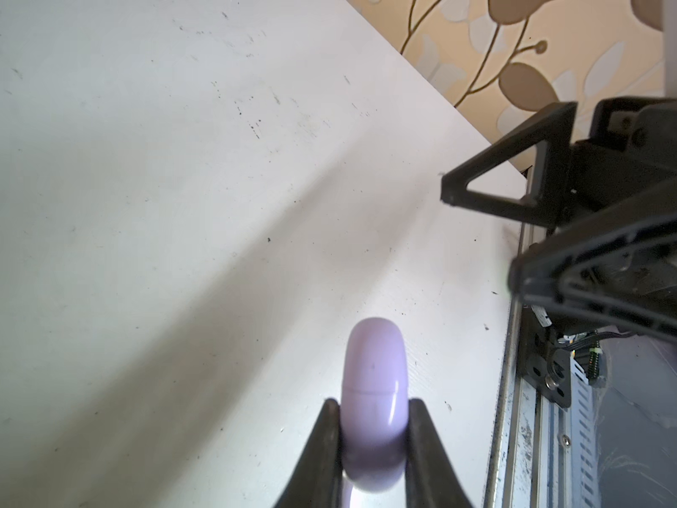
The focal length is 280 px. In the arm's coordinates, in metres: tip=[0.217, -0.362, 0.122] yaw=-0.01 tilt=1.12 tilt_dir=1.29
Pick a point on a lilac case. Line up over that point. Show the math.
Lilac case: pixel (373, 374)
Where the gripper would land: (372, 417)
Gap right in the image ≈ -0.010 m
Gap up in the image ≈ 0.009 m
Image right, in the arm's axes = (cos(yaw), sin(yaw)) = (cos(-0.01), sin(-0.01)) = (1.000, -0.010)
Image up, in the arm's axes = (-sin(yaw), cos(yaw)) = (0.010, 1.000)
Move = gap right × image right + gap up × image up = -0.010 × (1.000, -0.010) + 0.009 × (0.010, 1.000) = (-0.010, 0.009) m
New position = tip + move = (0.217, -0.362) + (-0.010, 0.009) = (0.207, -0.353) m
Length of the move = √((-0.010)² + 0.009²) = 0.013 m
Lined up before moving (within 0.02 m)? 0.013 < 0.02, so yes
